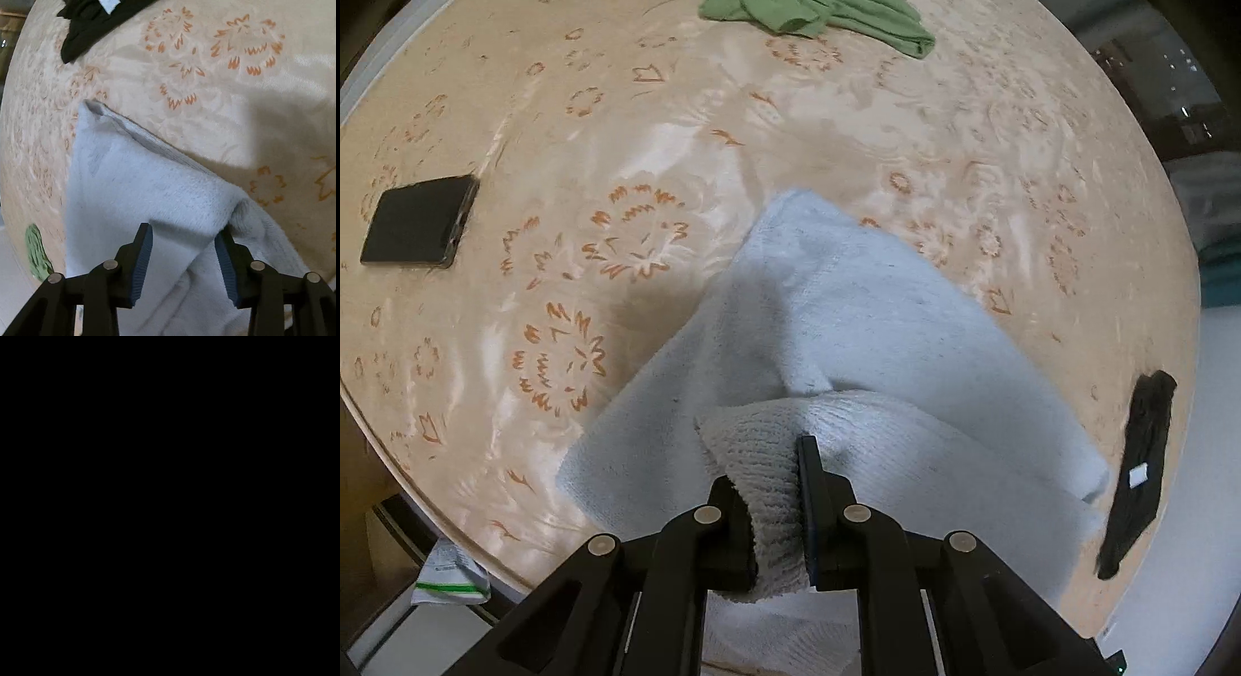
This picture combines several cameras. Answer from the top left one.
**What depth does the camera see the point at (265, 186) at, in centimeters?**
Approximately 13.9 cm.

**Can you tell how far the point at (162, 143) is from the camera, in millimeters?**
Looks like 184 mm.

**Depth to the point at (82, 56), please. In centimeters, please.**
I'd say 26.3 cm.

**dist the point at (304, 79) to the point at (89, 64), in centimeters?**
About 28.6 cm.

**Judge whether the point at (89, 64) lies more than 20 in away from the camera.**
No

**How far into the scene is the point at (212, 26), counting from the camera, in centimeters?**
The camera is 15.2 cm from the point at (212, 26).

